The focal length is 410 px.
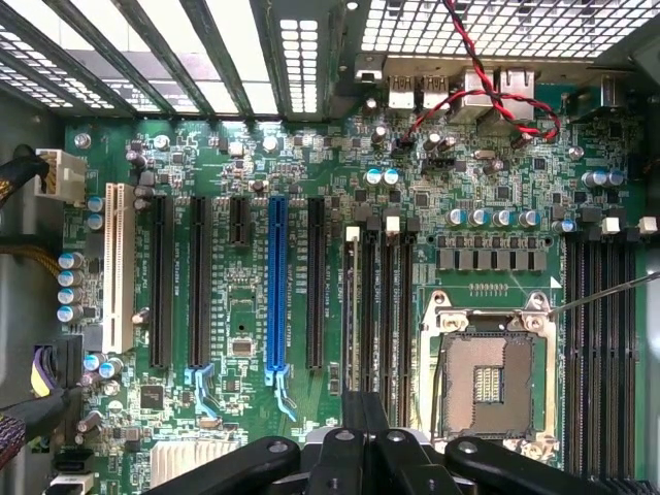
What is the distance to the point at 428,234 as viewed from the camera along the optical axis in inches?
8.82

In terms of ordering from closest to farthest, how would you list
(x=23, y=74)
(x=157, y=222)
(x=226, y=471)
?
(x=226, y=471) → (x=23, y=74) → (x=157, y=222)

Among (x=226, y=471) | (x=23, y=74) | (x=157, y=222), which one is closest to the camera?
(x=226, y=471)

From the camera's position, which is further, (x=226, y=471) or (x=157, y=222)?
(x=157, y=222)

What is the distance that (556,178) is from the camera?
227 millimetres

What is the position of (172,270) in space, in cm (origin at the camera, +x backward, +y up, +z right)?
(-21.8, -1.0, -8.4)

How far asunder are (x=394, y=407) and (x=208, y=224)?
14.1 cm

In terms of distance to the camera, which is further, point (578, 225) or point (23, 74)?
point (578, 225)

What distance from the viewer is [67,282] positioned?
0.207 m

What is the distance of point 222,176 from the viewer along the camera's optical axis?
0.220 meters

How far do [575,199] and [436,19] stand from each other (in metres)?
0.134

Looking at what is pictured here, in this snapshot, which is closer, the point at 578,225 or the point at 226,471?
the point at 226,471

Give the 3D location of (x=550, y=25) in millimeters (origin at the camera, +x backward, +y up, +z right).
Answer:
(-162, 92, 89)

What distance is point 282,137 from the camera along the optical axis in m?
0.222

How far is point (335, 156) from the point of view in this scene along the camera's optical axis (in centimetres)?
22.3

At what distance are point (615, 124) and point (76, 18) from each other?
10.38 inches

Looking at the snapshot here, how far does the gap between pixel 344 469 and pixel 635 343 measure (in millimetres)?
218

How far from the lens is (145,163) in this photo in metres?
0.218

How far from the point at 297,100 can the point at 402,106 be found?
0.055m

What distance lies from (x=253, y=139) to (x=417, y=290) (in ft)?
0.400

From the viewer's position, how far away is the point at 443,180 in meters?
0.225

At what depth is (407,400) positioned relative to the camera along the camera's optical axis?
0.717ft

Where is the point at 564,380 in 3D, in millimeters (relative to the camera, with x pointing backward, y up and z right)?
(-226, -72, 132)
